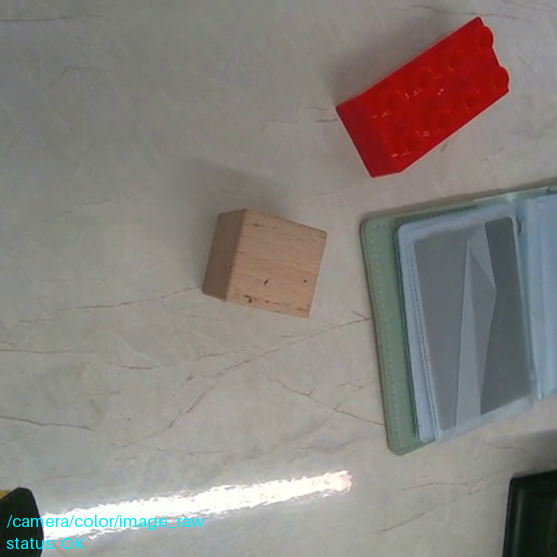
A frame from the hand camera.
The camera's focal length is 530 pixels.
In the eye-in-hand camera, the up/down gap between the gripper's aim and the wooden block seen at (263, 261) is 1.6 cm up.
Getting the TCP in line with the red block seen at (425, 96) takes 5.0 cm right and 6.3 cm up.
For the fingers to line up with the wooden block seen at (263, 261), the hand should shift 0.9 cm left.
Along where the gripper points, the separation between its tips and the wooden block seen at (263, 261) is 9.0 cm.
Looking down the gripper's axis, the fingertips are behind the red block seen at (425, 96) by 14.3 cm.
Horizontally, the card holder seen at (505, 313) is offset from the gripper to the right.
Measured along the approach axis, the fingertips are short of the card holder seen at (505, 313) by 14.8 cm.
